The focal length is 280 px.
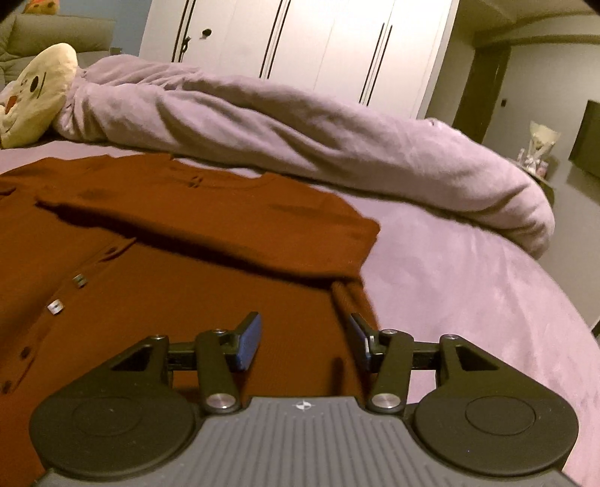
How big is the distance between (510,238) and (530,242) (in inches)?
2.67

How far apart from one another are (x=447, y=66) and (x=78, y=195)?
4322 mm

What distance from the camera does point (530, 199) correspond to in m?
0.483

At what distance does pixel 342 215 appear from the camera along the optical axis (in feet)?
1.136

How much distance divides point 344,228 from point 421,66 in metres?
2.223

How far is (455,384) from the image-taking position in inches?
2.24

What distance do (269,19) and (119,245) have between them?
230.3 cm

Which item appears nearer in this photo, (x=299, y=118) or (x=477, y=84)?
(x=299, y=118)

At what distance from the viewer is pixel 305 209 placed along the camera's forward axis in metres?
0.346

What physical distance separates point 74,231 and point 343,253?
0.269m

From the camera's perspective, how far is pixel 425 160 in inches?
17.66

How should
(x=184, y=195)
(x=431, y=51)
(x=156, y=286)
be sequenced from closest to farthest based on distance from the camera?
(x=156, y=286), (x=184, y=195), (x=431, y=51)

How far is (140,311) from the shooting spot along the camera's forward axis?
161 mm

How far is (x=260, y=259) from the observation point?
0.233 metres

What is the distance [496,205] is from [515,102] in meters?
2.840

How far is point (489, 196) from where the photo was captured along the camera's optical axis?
1.555 ft

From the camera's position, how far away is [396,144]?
0.442 metres

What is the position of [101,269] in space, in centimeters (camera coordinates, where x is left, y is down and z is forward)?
(15.8, 1.5, 17.7)

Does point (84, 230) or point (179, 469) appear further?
point (84, 230)

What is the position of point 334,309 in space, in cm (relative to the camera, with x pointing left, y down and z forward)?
(-2.4, 4.6, 21.5)

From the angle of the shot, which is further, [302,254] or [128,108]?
[128,108]

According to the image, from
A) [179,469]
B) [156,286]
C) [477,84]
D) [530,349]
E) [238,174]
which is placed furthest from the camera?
[477,84]

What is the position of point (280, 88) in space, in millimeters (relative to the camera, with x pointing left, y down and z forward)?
(43, -296, 454)
